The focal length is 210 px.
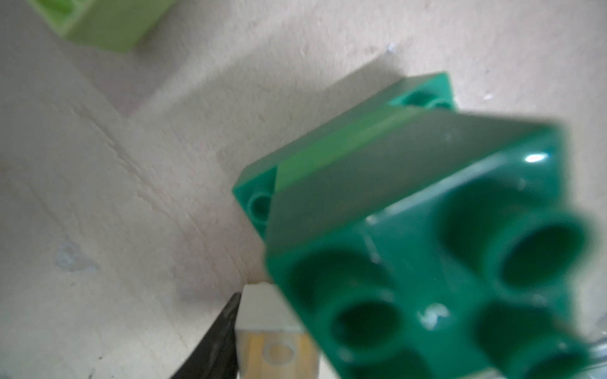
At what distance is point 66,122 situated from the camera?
7.2cm

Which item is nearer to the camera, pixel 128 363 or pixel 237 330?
pixel 237 330

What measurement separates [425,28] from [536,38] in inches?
1.39

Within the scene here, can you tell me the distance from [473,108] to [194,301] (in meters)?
0.131

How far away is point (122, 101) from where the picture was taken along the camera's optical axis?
0.070 meters

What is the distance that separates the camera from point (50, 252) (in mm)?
89

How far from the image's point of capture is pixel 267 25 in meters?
0.063

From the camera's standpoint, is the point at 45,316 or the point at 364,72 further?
the point at 45,316

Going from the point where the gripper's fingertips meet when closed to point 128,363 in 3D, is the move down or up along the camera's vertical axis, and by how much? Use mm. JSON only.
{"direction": "down", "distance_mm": 37}

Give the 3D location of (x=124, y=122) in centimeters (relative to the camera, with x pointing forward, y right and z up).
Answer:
(7.2, -5.7, 1.9)

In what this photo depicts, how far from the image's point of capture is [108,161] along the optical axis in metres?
0.077

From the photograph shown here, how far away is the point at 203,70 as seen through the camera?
6.6 cm

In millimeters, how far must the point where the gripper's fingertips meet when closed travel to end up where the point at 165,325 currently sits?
63

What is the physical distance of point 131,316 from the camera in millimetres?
100

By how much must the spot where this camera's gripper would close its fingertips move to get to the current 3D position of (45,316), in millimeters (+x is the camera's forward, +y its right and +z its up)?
(4, -117, -8)

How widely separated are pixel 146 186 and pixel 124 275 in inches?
1.69

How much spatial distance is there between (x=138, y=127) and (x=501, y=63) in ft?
0.396

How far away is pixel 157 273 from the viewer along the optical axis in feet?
0.301

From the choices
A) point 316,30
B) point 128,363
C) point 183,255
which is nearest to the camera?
point 316,30

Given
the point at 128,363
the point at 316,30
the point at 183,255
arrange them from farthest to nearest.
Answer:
the point at 128,363 > the point at 183,255 > the point at 316,30

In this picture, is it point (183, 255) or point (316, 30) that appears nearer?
point (316, 30)

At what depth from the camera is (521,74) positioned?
6.9 cm

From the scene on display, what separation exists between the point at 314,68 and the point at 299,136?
20 millimetres

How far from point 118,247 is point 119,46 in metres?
0.071

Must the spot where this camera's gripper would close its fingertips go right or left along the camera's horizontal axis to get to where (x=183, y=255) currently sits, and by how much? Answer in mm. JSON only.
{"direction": "left", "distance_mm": 46}

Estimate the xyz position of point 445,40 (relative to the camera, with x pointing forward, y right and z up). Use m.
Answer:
(0.065, 0.046, 0.041)

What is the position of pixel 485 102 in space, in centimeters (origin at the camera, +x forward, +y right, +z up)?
(7.1, 6.5, 2.6)
